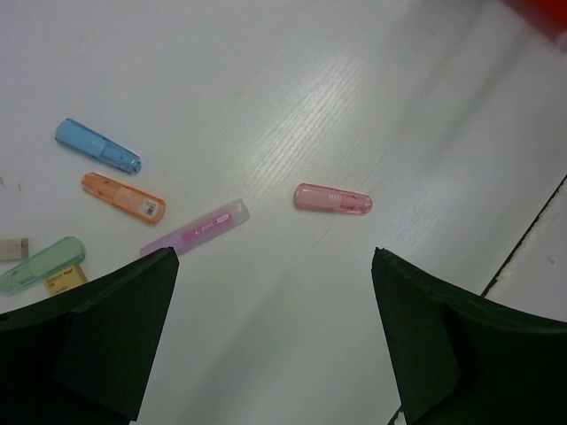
**Which side edge of the image is the pink marker at (233, 214) not nearer to than the orange marker at (146, 207), right or left?
A) right
B) left**
B

**In 'from the camera, the orange marker at (146, 207) is on the ___ of the pink marker at (233, 214)', which option is incorrect, left or right?
A) left
B) right**
B

